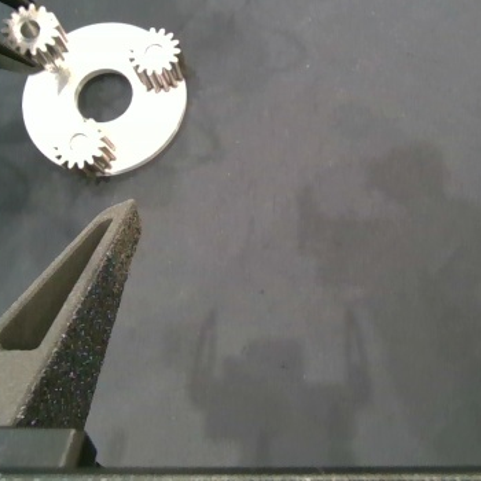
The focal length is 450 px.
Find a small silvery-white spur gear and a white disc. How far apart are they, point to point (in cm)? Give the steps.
Small silvery-white spur gear: pixel (87, 153), depth ~ 34.9 cm
White disc: pixel (142, 132), depth ~ 36.4 cm
Difference in the image plane ~ 4.4 cm
Depth difference = 36.4 - 34.9 = 1.5 cm
Total distance = sqrt(difference in the image plane**2 + depth difference**2) = sqrt(4.4**2 + 1.5**2) = 4.6 cm
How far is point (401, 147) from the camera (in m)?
0.368
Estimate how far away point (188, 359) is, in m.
0.338
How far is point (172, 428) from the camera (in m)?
0.328
